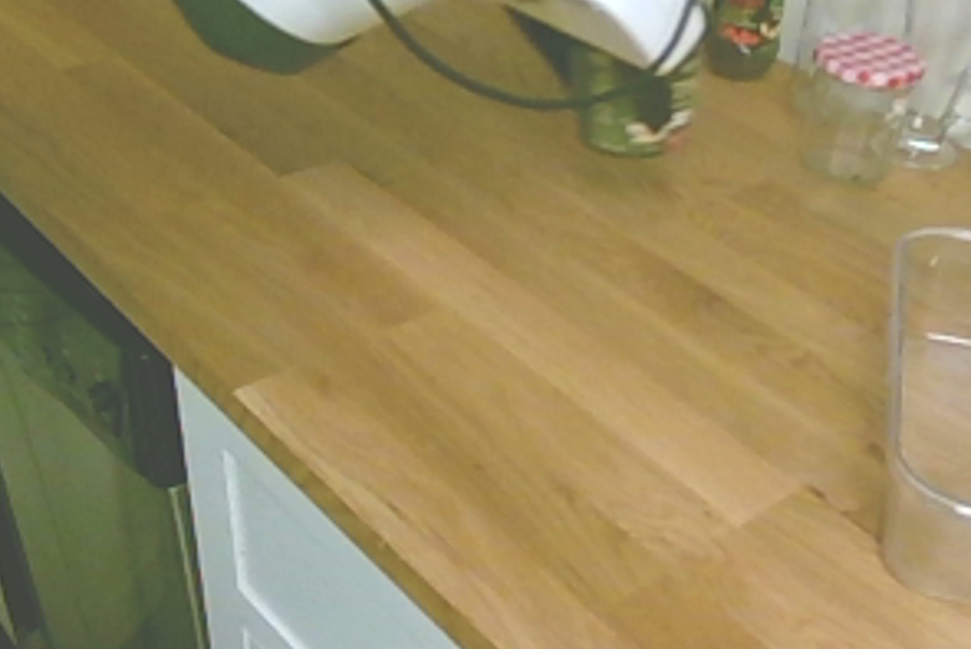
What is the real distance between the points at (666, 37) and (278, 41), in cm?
20.7
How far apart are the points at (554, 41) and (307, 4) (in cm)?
27.9
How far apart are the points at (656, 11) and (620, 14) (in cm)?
2.3
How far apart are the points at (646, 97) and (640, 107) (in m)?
0.011
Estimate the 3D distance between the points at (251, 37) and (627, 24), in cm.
19.1
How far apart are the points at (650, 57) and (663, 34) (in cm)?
1.3
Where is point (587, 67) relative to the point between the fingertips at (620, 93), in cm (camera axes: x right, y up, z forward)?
-2.1, 2.0, 1.2
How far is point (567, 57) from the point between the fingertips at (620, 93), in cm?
4.0
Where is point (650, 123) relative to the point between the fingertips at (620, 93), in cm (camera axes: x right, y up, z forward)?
1.8, -2.5, -2.9
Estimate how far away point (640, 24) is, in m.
0.644
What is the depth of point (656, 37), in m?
0.656
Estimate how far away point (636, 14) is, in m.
0.640
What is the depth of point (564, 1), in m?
0.684
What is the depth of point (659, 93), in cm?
77.0
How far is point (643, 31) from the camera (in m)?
0.647
